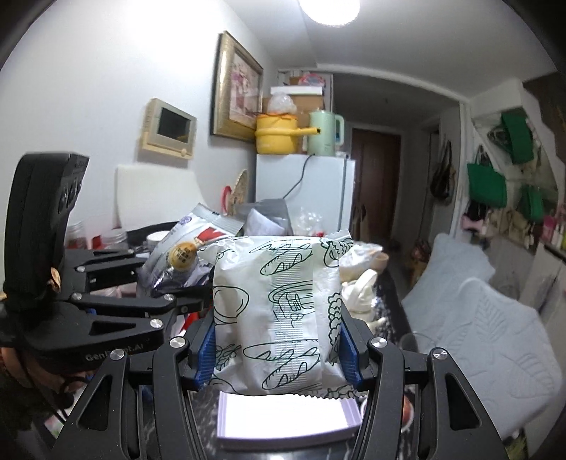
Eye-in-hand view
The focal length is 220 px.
Could you check which is nearer to the camera, pixel 356,290 or the white fridge seen at 304,191?

Pixel 356,290.

Could you check which is nearer to the camera, the pale lilac box seen at 283,415 or the white bread bag seen at 279,311?

The white bread bag.

Could you check which is nearer to the camera, the silver pouch seen at 184,254 or pixel 313,216?

The silver pouch seen at 184,254.

Could you check which is nearer to the camera, pixel 366,129 or pixel 154,344?

Pixel 154,344.

Could you check which is nearer to the camera, pixel 162,181 or pixel 108,146?

Pixel 108,146.

What's the z-distance of pixel 387,348 from the camera?

6.7 cm.

Measure the white bread bag seen at 279,311 to the silver pouch seen at 184,254, straight line.

8.0 cm.

How much distance lies between the white fridge seen at 304,191 and pixel 366,129, point to point?

304.8 cm.

